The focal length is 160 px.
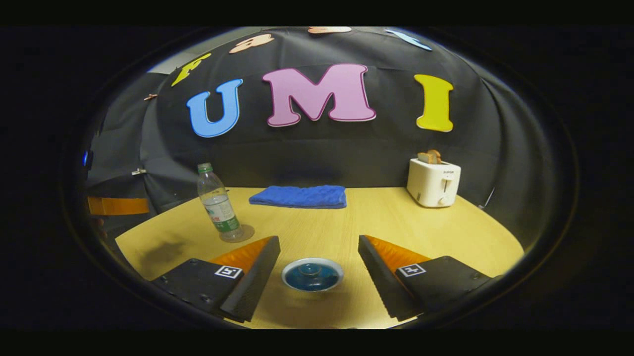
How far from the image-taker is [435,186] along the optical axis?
1.251 feet

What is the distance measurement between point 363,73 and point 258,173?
61.2cm

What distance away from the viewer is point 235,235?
320mm

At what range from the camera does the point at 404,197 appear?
1.705 feet

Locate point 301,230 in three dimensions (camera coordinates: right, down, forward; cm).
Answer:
(-3.9, 13.6, 37.4)

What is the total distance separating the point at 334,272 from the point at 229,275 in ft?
0.567

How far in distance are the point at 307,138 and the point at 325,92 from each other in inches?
7.92

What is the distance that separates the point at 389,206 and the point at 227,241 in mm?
475

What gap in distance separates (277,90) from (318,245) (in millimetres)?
563

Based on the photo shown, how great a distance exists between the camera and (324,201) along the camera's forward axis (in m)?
0.495

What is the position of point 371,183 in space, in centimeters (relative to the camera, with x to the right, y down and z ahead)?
(22.0, 0.7, 62.1)

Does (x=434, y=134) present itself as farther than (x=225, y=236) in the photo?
Yes

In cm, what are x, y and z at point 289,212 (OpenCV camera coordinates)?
(-8.7, 10.7, 47.3)

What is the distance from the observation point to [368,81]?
41.7 cm

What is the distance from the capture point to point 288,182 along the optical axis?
0.658 m

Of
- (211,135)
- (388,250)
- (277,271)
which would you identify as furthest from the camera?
(211,135)

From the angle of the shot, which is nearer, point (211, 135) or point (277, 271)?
point (277, 271)

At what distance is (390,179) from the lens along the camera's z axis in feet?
1.984

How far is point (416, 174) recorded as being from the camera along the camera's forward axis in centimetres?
48.5

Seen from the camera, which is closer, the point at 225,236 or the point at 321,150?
the point at 225,236

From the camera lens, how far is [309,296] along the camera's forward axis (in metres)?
0.176

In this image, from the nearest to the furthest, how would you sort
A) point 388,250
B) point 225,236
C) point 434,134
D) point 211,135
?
point 388,250 → point 225,236 → point 434,134 → point 211,135

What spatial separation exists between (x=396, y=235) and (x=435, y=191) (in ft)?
0.709
